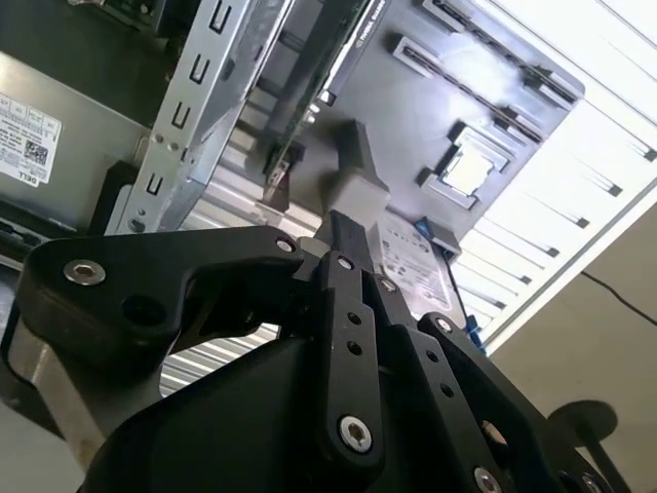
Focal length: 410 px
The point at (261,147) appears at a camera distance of 0.358 m.
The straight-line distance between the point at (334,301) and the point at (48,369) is 0.056 m.
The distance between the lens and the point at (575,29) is 0.307 m.
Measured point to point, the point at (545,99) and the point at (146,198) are 0.307 m apart.
